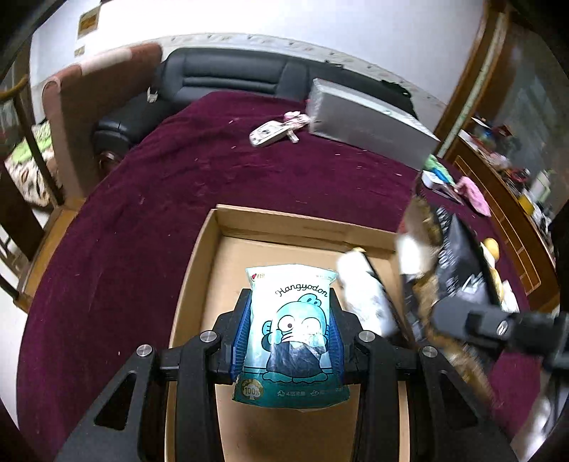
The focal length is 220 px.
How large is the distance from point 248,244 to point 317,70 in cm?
135.4

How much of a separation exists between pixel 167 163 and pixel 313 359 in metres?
0.269

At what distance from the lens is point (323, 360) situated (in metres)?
0.083

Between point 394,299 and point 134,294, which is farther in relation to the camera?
point 394,299

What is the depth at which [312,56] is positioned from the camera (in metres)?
1.070

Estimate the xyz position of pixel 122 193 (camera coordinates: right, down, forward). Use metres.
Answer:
(-0.182, -0.053, 0.191)

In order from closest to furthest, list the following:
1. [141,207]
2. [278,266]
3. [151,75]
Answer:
[278,266] → [141,207] → [151,75]

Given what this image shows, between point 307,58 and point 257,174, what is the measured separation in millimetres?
1417

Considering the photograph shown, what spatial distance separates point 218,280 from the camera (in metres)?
0.168

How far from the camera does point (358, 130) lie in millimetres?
367

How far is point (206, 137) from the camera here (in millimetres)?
292

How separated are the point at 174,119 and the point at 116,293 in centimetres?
32.0

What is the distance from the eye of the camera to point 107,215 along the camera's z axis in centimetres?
16.9

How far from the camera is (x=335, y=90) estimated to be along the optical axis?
0.433 m

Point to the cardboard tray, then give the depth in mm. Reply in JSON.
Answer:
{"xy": [199, 270], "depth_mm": 147}

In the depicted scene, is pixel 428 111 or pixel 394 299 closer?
pixel 394 299

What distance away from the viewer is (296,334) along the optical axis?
0.088m

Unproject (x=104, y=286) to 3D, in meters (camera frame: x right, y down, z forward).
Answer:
(-0.151, 0.038, 0.133)
